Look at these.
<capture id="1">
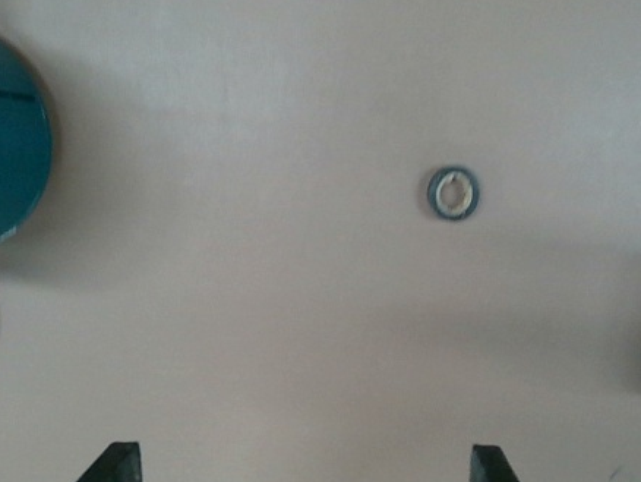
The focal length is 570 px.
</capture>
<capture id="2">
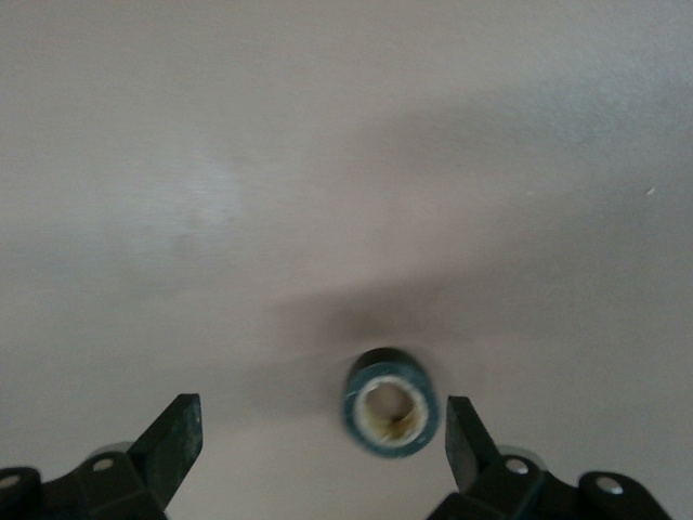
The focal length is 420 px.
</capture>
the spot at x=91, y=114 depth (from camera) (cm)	20.0
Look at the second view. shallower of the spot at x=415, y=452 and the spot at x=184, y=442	spot at x=184, y=442
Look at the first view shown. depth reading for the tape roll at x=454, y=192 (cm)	57.6
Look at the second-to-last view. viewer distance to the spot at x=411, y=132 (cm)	57.0
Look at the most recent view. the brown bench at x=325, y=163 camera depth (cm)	20.1
